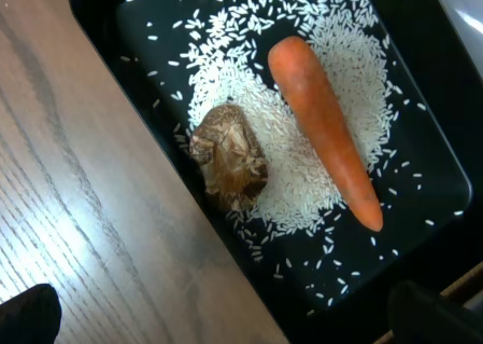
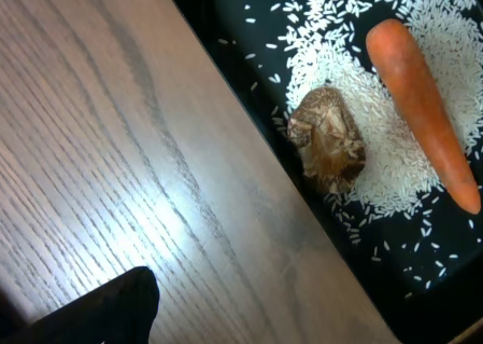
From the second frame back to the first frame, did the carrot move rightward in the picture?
no

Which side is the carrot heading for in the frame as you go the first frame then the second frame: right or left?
right

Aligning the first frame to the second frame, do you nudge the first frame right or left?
right

